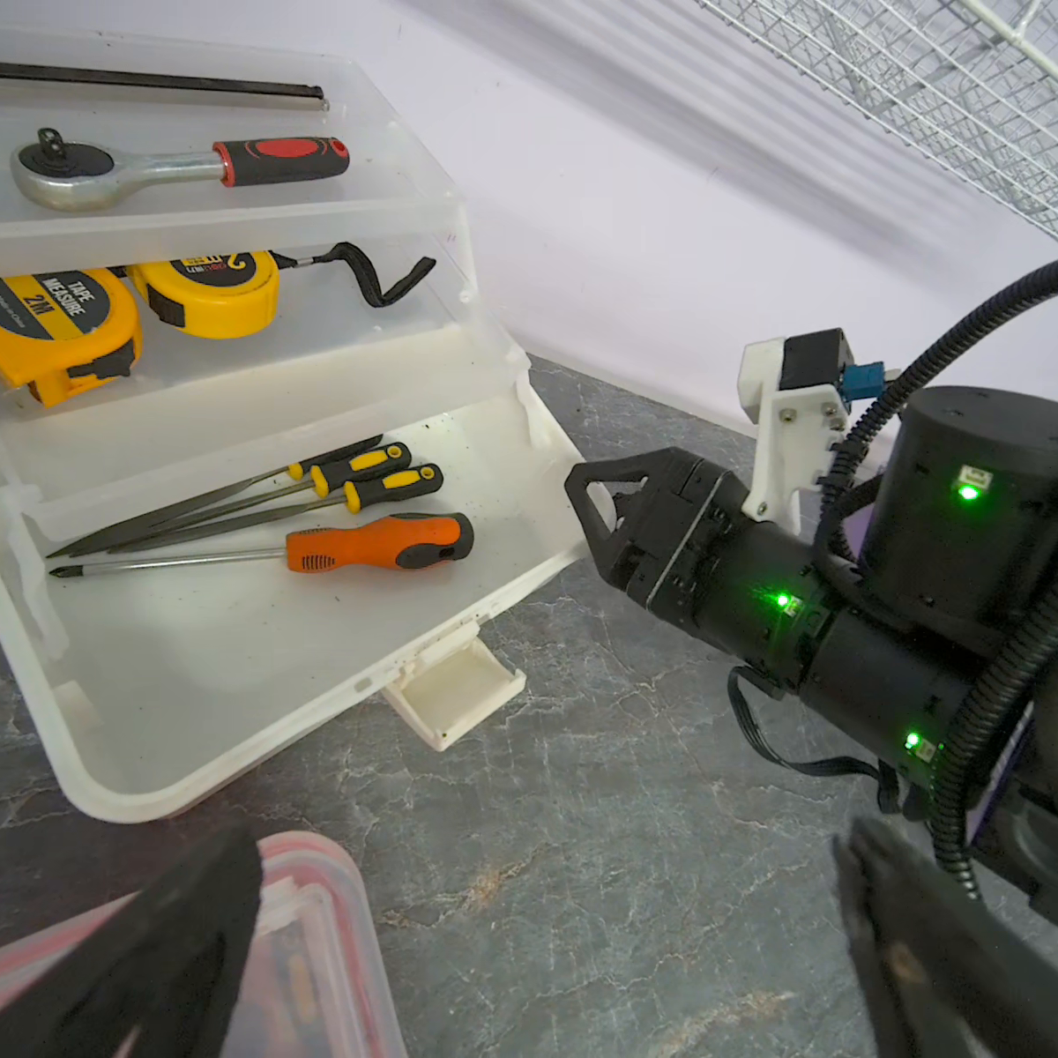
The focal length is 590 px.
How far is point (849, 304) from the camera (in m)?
0.52
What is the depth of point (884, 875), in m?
0.08
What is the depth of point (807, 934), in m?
0.35
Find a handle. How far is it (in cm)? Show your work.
Position in the image: (401, 541)
Opposite edges: (287, 544), (474, 539)
Size in pixels = sqrt((474 - 287)**2 + (544 - 539)**2) = 187 px
Real size ~ 10.1 cm
Distance from the camera = focal length * real size / size in pixels = 590 * 10.1 / 187 = 31.9 cm
